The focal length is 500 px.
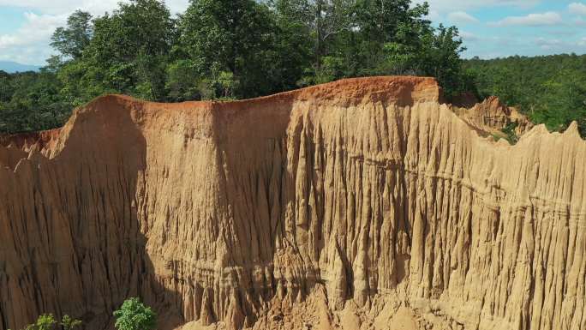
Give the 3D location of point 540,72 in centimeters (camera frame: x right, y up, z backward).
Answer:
(3489, 1306, -7050)

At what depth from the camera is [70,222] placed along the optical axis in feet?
65.4

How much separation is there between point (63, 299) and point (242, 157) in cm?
876

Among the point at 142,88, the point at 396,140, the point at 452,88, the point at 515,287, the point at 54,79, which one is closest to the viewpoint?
the point at 515,287

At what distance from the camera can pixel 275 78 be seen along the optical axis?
1118 inches

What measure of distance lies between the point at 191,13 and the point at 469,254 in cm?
1977

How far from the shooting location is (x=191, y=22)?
2791cm

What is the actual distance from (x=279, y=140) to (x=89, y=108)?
7980 mm

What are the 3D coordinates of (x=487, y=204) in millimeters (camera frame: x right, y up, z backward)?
(5982, -1210, -15328)

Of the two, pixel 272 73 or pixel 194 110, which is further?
pixel 272 73

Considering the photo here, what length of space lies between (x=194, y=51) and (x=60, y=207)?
471 inches

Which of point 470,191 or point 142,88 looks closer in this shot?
point 470,191

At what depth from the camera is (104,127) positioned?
67.6ft

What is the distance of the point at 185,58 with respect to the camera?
31.7 m

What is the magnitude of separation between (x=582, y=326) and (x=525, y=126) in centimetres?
1734

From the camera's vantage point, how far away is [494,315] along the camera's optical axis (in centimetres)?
1521

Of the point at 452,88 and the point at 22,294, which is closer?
the point at 22,294

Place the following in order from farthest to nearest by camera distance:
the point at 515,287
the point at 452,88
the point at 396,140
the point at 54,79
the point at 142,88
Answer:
the point at 54,79 → the point at 452,88 → the point at 142,88 → the point at 396,140 → the point at 515,287

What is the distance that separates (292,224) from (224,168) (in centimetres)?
338

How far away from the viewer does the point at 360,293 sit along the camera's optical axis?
710 inches

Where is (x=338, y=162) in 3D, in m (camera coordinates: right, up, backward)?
(1.70, 0.10, -18.55)

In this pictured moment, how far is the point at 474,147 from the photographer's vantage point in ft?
52.4

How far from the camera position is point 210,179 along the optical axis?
18938 mm
